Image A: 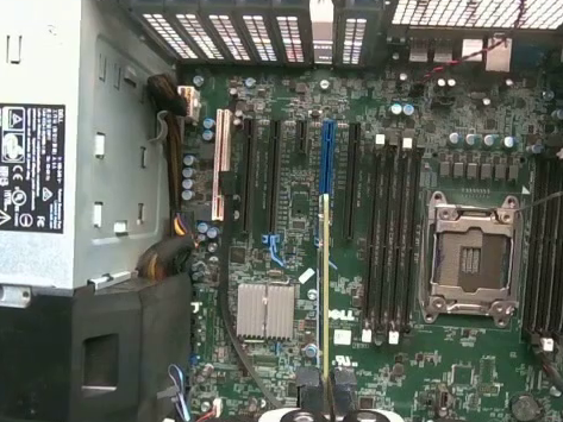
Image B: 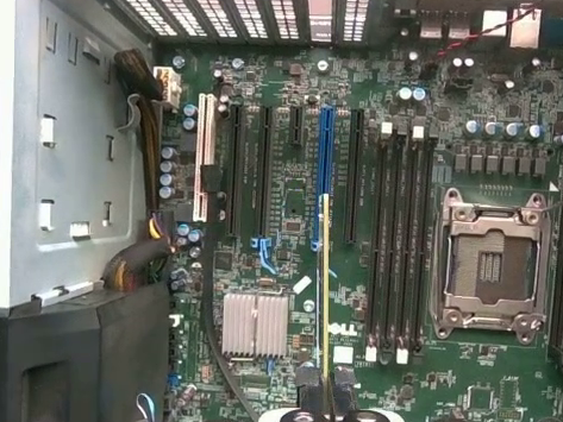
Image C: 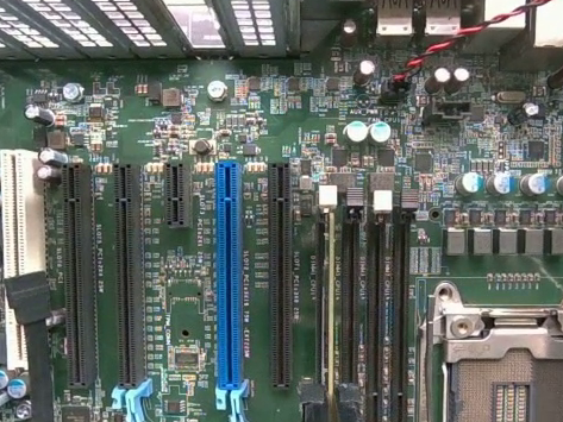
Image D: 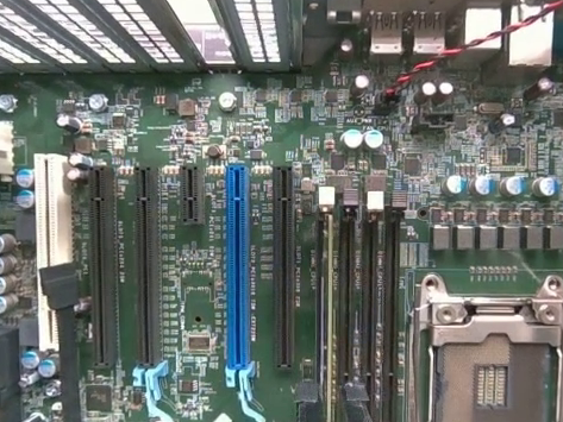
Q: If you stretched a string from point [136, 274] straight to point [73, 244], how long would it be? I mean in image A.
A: approx. 7.7 cm
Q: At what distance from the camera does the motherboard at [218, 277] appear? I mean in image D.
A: approx. 21.5 cm
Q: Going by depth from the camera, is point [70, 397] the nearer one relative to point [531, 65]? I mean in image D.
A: no
